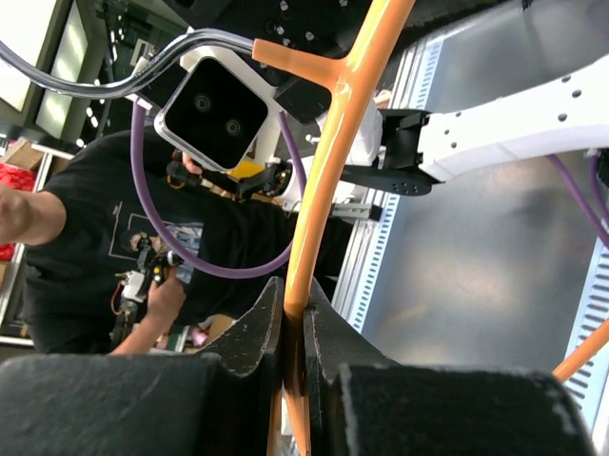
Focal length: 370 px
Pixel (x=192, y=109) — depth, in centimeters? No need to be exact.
18 cm
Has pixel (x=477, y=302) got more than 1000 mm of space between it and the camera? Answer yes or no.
No
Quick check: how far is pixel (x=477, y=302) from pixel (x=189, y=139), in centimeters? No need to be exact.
44 cm
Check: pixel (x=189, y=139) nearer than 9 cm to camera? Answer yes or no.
No
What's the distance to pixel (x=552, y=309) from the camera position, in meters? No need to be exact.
0.41 m
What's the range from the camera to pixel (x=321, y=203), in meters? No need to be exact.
0.09 m
